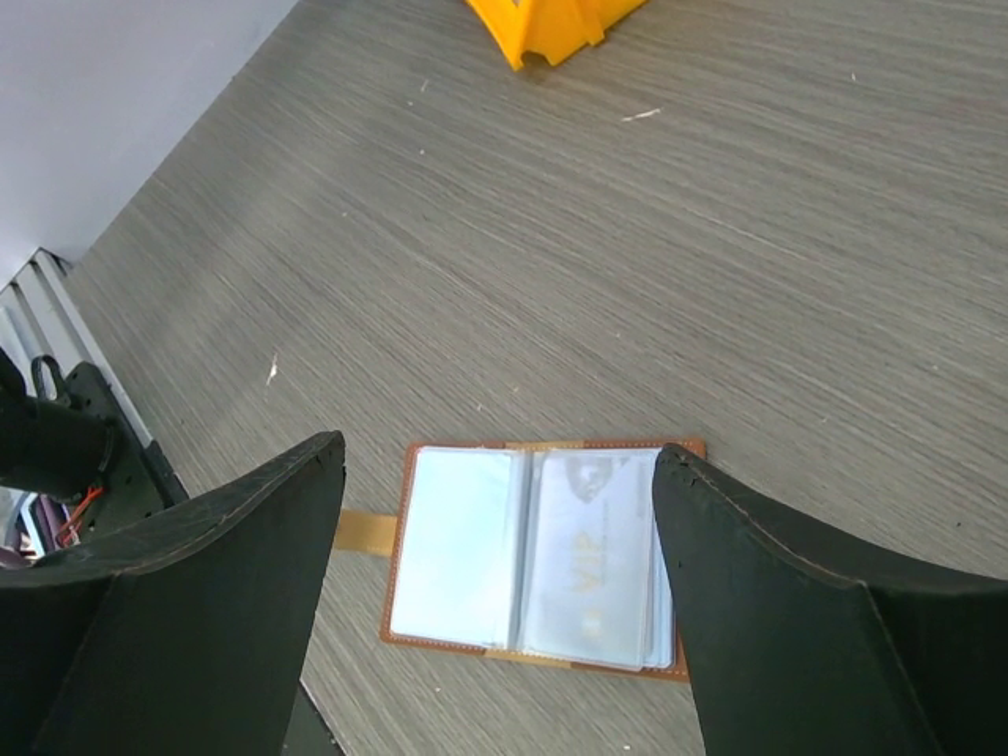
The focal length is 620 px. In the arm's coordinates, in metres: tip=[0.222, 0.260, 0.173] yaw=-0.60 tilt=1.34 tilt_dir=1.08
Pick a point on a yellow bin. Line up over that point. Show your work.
Yellow bin: at (555, 30)
Going straight down, the gripper lands at: (638, 550)
Offset right in the picture ≈ -0.019 m
Offset up in the picture ≈ 0.318 m
Picture right, in the arm's axes = (cos(yaw), sin(yaw)) = (cos(-0.60), sin(-0.60)) = (0.825, -0.565)
Picture up, in the arm's axes = (-sin(yaw), cos(yaw)) = (0.565, 0.825)
Move = offset right × picture right + offset up × picture up = -0.019 × (0.825, -0.565) + 0.318 × (0.565, 0.825) = (0.164, 0.273) m
Target = tip + move = (0.222, 0.260) + (0.164, 0.273) = (0.386, 0.533) m
Distance to move = √(0.164² + 0.273²) = 0.318 m
Already lined up (within 0.02 m)? 0.318 ≥ 0.02, so no
